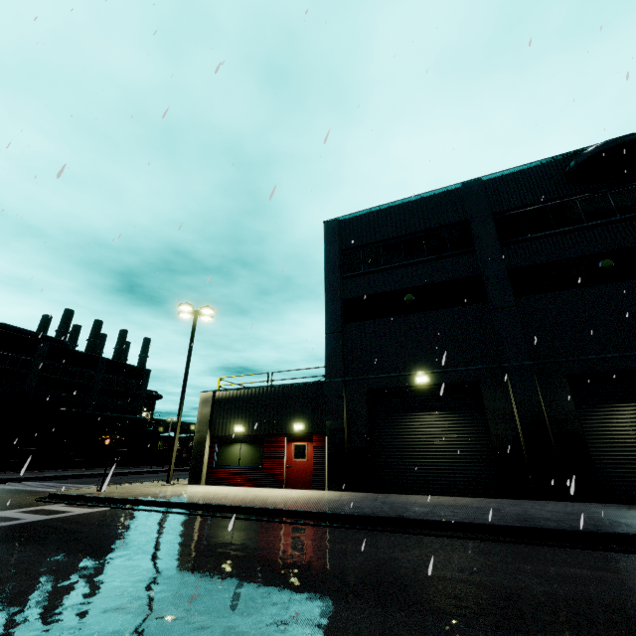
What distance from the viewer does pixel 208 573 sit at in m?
5.16

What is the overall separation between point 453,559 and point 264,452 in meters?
11.8

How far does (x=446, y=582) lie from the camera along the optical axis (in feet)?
15.7

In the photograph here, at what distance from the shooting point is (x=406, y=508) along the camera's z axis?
9.66 m

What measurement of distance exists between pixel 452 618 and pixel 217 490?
13008 millimetres

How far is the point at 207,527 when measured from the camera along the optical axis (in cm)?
845

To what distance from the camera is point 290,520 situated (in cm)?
895

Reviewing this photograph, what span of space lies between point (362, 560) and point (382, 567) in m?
0.48

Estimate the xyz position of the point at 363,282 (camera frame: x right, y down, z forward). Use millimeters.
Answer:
(2488, -1941, 17500)

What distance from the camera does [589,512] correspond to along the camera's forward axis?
29.5 ft

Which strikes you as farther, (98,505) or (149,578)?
(98,505)

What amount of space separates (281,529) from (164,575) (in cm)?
374

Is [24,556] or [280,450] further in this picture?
[280,450]

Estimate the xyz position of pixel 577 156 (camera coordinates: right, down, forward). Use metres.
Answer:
(11.90, -7.40, 14.56)

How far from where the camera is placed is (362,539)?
7.26 m

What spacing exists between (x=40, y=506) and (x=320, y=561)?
12306 millimetres

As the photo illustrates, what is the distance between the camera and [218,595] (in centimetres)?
437

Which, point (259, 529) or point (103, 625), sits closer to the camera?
point (103, 625)

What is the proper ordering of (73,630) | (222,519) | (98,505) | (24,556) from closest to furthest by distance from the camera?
(73,630) < (24,556) < (222,519) < (98,505)

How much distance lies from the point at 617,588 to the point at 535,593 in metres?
1.31

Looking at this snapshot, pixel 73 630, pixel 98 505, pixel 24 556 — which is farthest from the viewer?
pixel 98 505

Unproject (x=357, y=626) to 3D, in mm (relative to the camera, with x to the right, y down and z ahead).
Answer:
(443, 3481, 3588)

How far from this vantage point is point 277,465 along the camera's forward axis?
51.3ft
